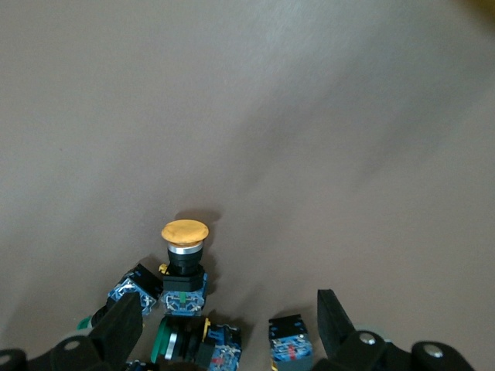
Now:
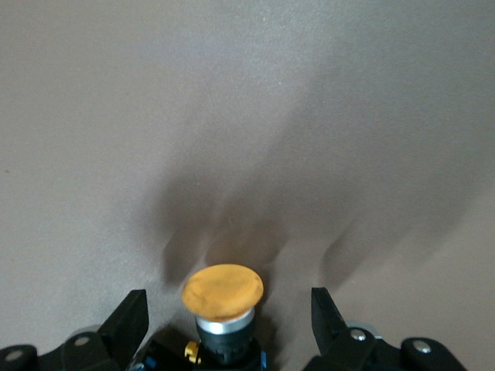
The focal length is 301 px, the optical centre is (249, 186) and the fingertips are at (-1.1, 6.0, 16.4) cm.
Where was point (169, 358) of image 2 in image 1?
[149, 275]
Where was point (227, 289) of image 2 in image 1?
[187, 230]
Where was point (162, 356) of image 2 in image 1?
[144, 273]
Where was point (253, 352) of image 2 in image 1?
[199, 271]
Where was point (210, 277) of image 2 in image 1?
[179, 224]
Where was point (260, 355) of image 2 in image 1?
[203, 274]
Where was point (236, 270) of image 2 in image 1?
[194, 222]
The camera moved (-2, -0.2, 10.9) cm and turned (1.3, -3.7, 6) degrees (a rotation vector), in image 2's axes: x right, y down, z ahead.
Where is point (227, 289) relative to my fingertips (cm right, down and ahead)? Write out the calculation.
In image 1: (187, 230)
Lens distortion: small
With the camera's turn undone = (187, 230) rotated by (-1.3, 3.7, -6) degrees = (212, 242)
Disparity in y = 242 − 289 = -47 px
Pixels from centre = 242 − 186 = 56 px
Depth = (focal length × move down − pixels from centre × move ahead) ÷ disparity = (301 × (-0.2) − 56 × 10.9) ÷ (-47) = (-60.2 − 610.4) ÷ (-47) = -670.6 ÷ (-47) = 14.3 cm
Right of the camera = (x − centre x) × depth ÷ focal length = (227 − 249) × 14.3 ÷ 301 = -1.0 cm
Down from the camera = (y − centre y) × depth ÷ focal length = (289 − 186) × 14.3 ÷ 301 = 4.9 cm
Offset = (right, down, depth) − fingertips = (-1.0, 4.9, 14.3) − (-1.1, 6.0, 16.4) = (0.1, -1.1, -2.1) cm
Would closing now pinch that exact spot? maybe
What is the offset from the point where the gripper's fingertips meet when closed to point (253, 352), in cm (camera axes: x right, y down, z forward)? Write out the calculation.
In image 1: (199, 271)
Lens distortion: small
With the camera's turn undone = (199, 271) rotated by (-1.3, 3.7, -6) degrees = (228, 281)
Disparity in y = 281 − 352 = -71 px
Pixels from centre = 281 − 186 = 95 px
Depth = (focal length × move down − pixels from centre × move ahead) ÷ disparity = (301 × (-0.2) − 95 × 10.9) ÷ (-71) = (-60.2 − 1035.5) ÷ (-71) = -1095.7 ÷ (-71) = 15.4 cm
Right of the camera ≈ 0.2 cm
Down from the camera ≈ 8.6 cm
Offset = (right, down, depth) − fingertips = (0.2, 8.6, 15.4) − (-1.1, 6.0, 16.4) = (1.3, 2.6, -1.0) cm
Would closing now pinch that exact spot? no
